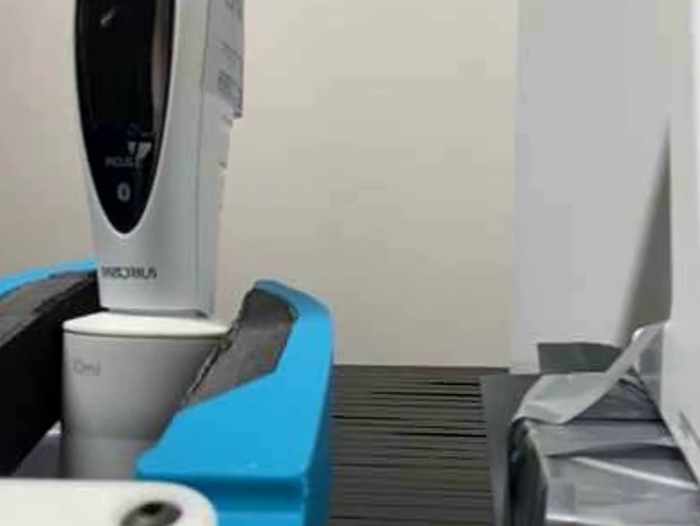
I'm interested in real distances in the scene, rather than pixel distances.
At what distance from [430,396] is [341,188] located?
12.06 inches

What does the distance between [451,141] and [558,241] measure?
40.5cm

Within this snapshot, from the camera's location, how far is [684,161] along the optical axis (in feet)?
0.716

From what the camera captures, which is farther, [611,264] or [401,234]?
[401,234]

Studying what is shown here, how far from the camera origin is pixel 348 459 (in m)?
0.561

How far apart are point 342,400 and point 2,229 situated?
0.520m

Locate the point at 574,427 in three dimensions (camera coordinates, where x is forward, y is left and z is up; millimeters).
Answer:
(253, -74, -54)

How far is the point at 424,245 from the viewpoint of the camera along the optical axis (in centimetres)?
86.5

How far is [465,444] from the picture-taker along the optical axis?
0.567 meters

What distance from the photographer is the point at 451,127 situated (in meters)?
0.865

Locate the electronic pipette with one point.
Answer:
[159,73]

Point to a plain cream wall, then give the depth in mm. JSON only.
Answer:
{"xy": [403, 73], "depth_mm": 884}

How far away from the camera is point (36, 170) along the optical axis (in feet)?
3.108

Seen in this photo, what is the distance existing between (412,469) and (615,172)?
25.2 centimetres

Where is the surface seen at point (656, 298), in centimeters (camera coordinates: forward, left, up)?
(34.4, -13.8, -1.6)

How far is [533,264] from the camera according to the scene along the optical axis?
1.735ft

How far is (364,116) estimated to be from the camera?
2.922ft

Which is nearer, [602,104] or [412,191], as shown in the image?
[602,104]
